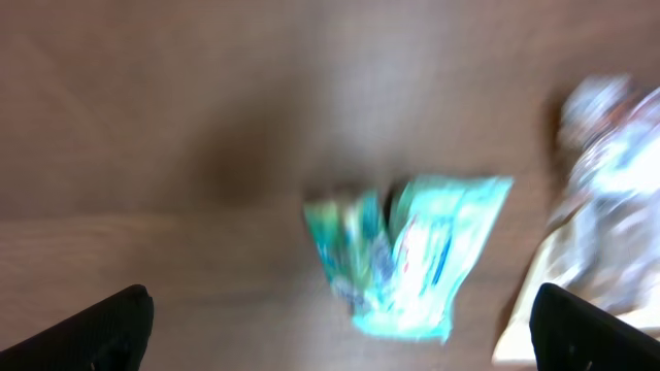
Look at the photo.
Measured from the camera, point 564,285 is 25cm away.
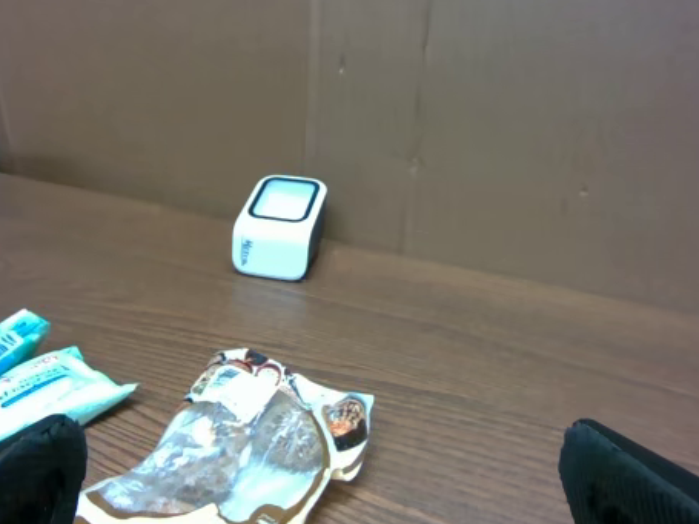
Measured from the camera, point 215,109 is 69cm away.
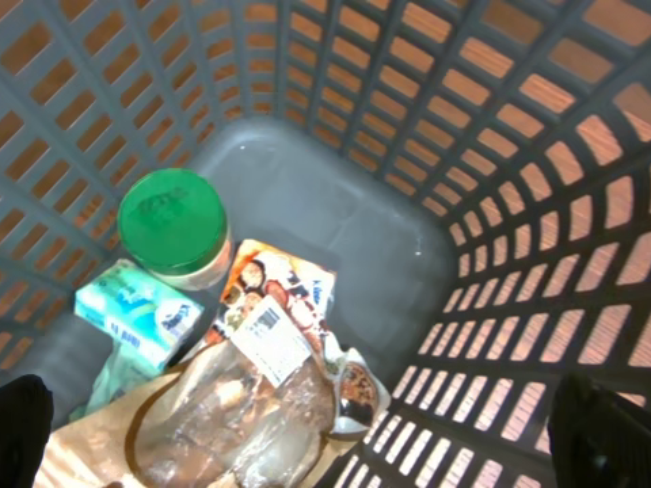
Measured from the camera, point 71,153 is 24cm away.
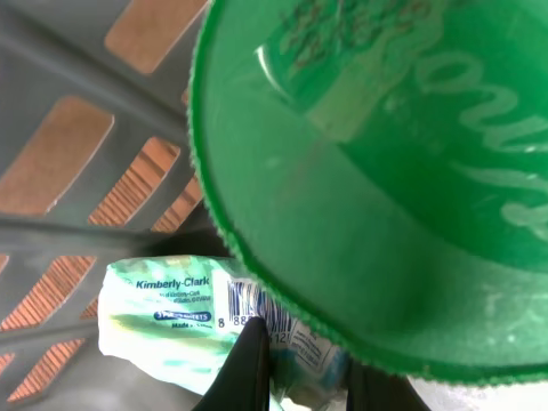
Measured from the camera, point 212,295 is 10cm away.
